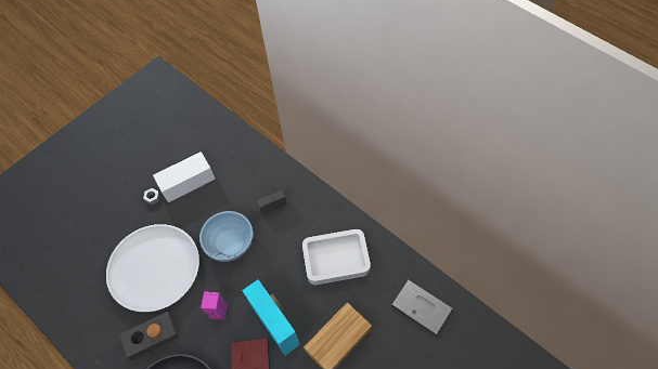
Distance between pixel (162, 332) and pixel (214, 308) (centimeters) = 10.4
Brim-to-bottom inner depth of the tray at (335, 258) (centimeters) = 1.3
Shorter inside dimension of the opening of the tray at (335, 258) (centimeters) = 6.5
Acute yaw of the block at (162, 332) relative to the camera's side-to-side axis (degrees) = 26
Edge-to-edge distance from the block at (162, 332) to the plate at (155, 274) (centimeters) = 1.1
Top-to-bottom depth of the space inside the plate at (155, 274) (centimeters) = 1.3
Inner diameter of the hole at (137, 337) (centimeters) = 2.1
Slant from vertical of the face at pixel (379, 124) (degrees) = 0
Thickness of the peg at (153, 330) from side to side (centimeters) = 2.1
